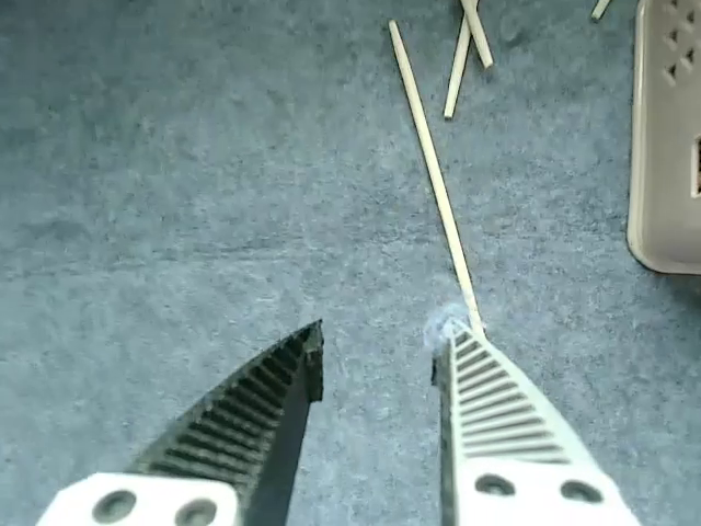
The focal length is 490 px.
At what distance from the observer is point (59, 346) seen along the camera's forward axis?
0.29 metres

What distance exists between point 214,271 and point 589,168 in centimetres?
20.1

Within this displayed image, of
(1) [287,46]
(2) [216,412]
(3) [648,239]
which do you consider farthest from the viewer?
(1) [287,46]

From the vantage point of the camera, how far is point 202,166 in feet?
0.91

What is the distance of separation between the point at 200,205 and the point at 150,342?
8.2 cm

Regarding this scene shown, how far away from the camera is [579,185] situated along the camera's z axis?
243mm

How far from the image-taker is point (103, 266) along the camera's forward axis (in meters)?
0.28

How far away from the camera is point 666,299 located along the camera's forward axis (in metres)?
0.23

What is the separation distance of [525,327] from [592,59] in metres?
0.14

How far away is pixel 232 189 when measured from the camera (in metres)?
0.27

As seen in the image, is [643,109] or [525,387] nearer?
[525,387]

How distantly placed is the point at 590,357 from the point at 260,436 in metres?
0.20

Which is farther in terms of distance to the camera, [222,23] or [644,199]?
[222,23]

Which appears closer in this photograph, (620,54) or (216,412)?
(216,412)

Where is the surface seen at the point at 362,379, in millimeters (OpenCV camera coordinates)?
(6, 61, 257)

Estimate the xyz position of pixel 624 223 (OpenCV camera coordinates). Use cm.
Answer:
(13.2, -1.9, 23.9)

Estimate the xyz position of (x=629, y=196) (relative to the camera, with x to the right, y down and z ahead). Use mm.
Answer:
(134, -32, 239)

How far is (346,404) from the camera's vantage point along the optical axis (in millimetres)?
257

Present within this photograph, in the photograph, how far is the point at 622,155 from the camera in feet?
0.79

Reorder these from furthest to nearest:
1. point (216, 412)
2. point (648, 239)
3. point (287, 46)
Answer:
point (287, 46) > point (648, 239) > point (216, 412)

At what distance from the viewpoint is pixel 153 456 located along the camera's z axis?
8.6 cm

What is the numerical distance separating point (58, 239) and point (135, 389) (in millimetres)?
100

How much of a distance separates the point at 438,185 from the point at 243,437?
18.6 centimetres
